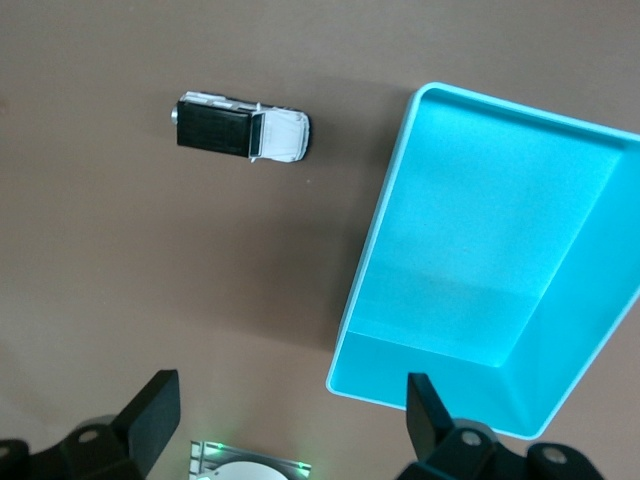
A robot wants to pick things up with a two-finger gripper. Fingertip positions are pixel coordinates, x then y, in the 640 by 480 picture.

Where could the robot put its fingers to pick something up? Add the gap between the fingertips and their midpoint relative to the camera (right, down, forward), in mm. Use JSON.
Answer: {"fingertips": [[244, 161], [249, 93]], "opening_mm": 67, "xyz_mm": [-76, -114, 388]}

